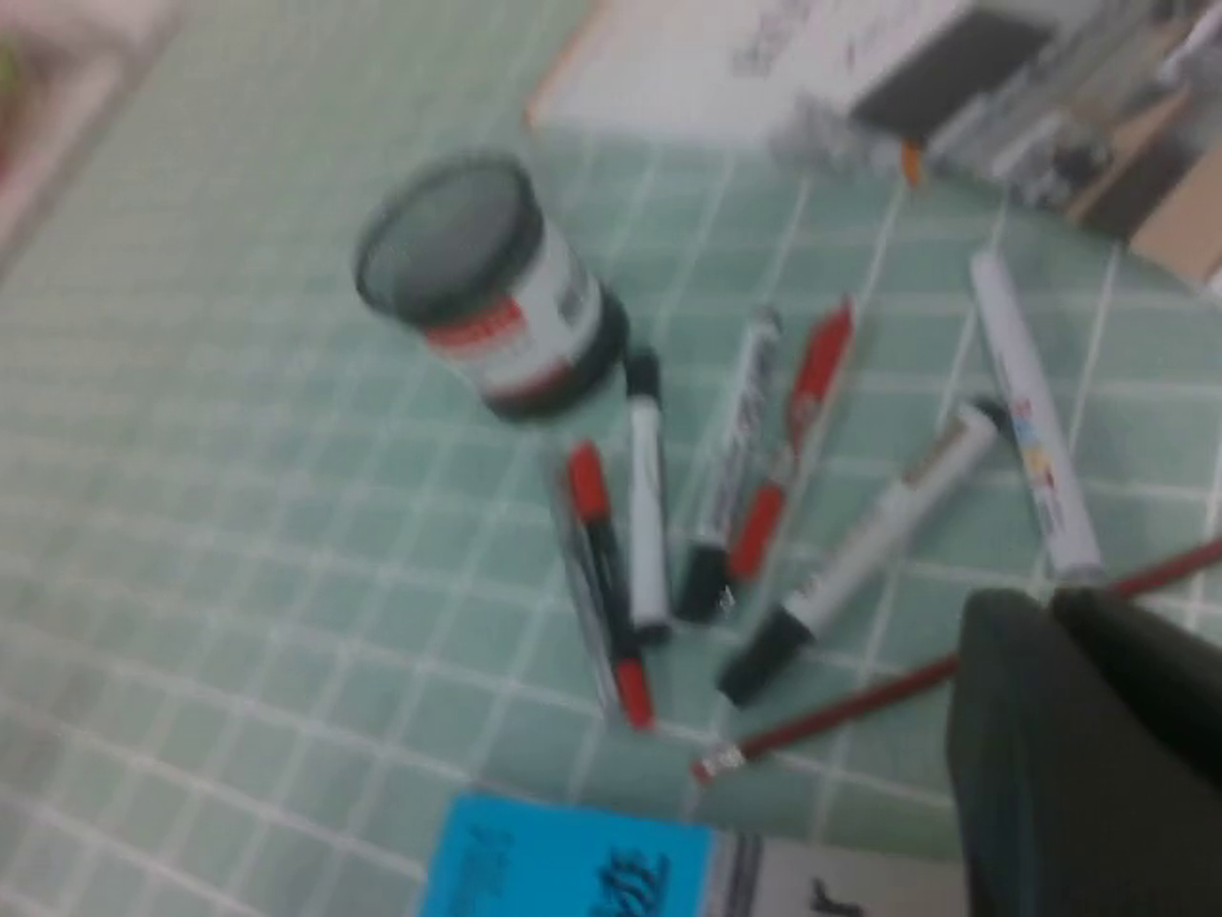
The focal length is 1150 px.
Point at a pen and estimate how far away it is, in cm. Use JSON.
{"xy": [808, 610], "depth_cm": 41.7}
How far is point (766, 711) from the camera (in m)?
0.42
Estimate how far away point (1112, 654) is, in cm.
9.9
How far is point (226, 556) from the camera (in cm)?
62.8
